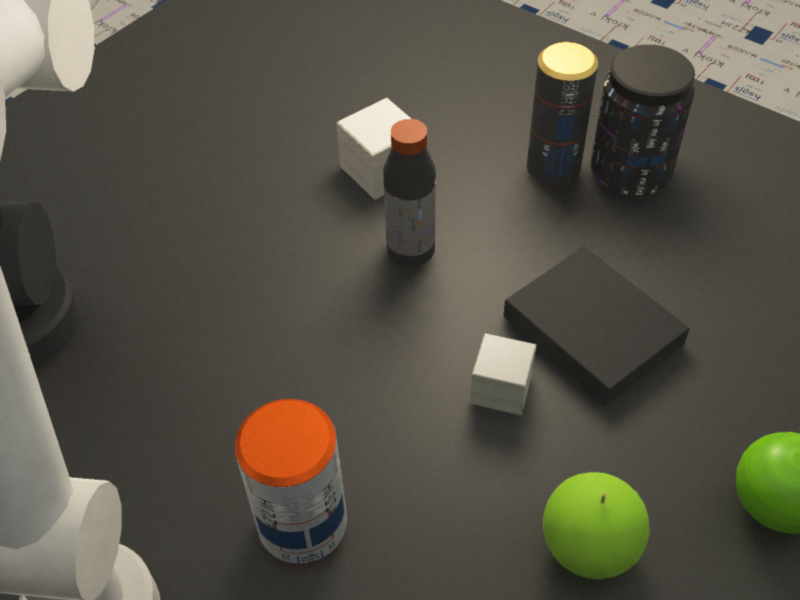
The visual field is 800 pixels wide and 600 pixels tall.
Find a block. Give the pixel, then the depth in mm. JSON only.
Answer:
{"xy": [502, 374], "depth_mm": 758}

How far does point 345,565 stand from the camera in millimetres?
705

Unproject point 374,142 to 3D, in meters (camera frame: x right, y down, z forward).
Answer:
(-0.024, -0.147, 0.907)

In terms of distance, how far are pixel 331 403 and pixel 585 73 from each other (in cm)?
36.0

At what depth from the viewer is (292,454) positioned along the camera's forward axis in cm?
62.5

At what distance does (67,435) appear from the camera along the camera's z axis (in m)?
0.780

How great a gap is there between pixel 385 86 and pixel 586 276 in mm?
346

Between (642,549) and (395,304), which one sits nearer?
(642,549)

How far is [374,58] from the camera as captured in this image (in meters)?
1.086

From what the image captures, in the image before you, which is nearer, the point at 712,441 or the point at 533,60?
the point at 712,441

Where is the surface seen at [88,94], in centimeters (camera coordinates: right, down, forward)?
(-33.7, -22.3, 105.6)

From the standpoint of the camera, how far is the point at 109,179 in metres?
0.970

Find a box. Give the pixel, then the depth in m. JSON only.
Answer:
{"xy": [595, 324], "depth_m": 0.810}

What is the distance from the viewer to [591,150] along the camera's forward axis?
982 mm

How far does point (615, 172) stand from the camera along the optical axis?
91.9cm

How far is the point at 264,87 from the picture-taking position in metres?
1.057

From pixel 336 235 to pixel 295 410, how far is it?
30.0cm

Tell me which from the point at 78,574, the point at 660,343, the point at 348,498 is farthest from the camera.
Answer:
the point at 660,343

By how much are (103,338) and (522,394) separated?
36.3cm
